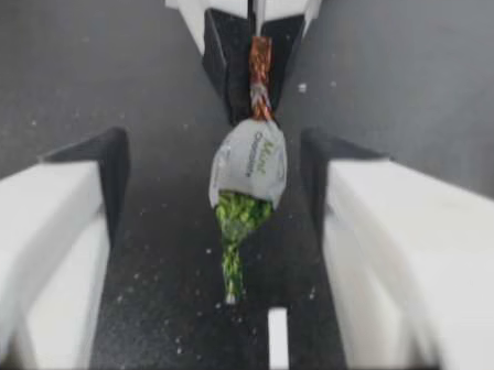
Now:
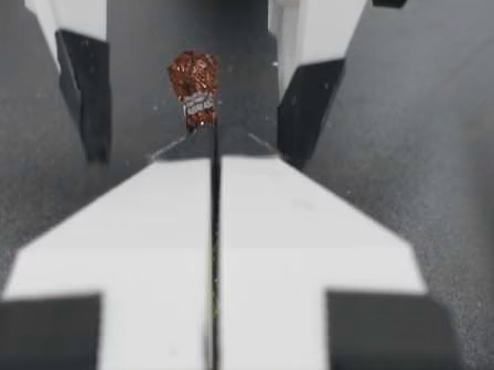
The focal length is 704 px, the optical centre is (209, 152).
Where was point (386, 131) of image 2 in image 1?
[406, 154]
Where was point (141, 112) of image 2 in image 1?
[172, 131]
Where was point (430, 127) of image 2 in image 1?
[448, 151]
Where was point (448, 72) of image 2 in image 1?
[466, 99]
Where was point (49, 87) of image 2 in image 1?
[84, 105]
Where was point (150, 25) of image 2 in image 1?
[181, 49]
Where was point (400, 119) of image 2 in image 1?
[420, 143]
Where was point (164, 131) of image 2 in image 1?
[194, 149]
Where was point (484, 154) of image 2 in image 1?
out of view
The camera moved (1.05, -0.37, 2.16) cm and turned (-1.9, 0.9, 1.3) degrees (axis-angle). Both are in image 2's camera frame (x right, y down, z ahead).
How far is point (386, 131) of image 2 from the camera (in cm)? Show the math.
Match in image 1: (406, 154)
Lens distortion: small
Corrected for the turn = (406, 154) rotated by (1.9, -0.9, -1.3) degrees = (394, 126)
Shift in x = 394 − 386 = 8 px, too small to triangulate
Depth ≈ 42.2 cm
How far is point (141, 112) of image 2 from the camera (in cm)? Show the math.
Match in image 1: (172, 131)
Lens distortion: small
Corrected for the turn = (172, 131) rotated by (1.9, -0.9, -1.3) degrees = (160, 109)
Shift in x = 160 − 141 = 19 px
Pixels from centre = 160 − 209 = -49 px
Depth = (focal length × move right − pixels from centre × move ahead) ÷ shift = (704 × 1.05 − (-49) × 2.16) ÷ 19 = (739.2 − (-105.84)) ÷ 19 = 845.04 ÷ 19 = 44.5 cm
